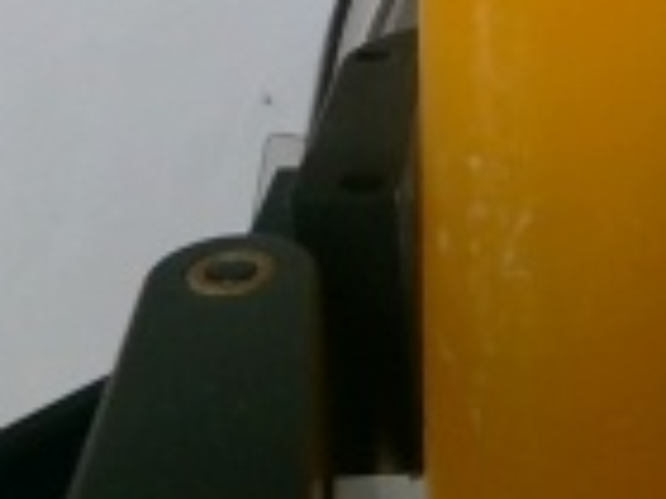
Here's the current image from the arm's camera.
Can you tell how far the point at x=354, y=316 is from the camera?

I'd estimate 8.4 centimetres.

How far back from the lens is the point at x=178, y=335?

7.4 centimetres.

the depth at the point at x=92, y=273?

Roughly 23.3 centimetres.

How far off is the point at x=506, y=135 from the point at x=78, y=16?

Estimated: 18.4 centimetres.

If you stretched a string from the point at x=354, y=316 straight to the point at x=92, y=273, how long would it be?

I'd say 15.7 centimetres.

Which lies at a shorter distance from the camera: the point at x=78, y=16 or the point at x=506, y=106?

The point at x=506, y=106 is closer to the camera.

What's the camera depth reading for the point at x=544, y=102?

The depth is 7.3 centimetres.

